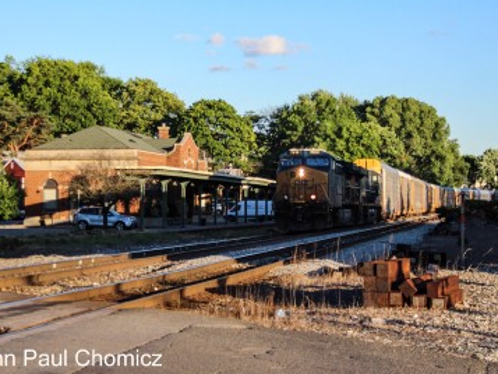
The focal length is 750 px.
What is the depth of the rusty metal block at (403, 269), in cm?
1175.8
